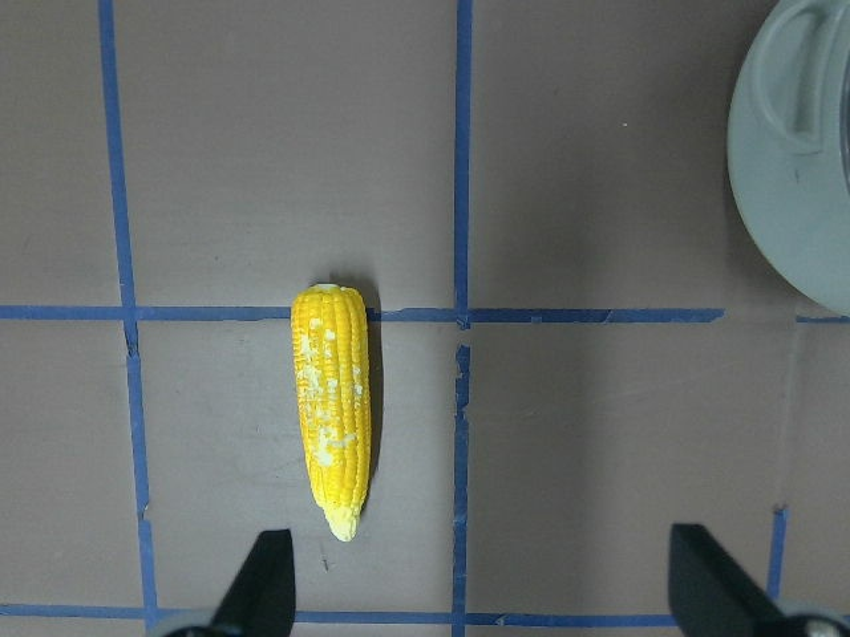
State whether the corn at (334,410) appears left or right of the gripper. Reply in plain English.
I'm going with left.
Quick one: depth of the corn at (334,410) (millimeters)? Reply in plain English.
Close to 402 mm.
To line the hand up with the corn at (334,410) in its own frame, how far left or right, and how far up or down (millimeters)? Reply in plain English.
You'd move 76 mm left and 28 mm down.
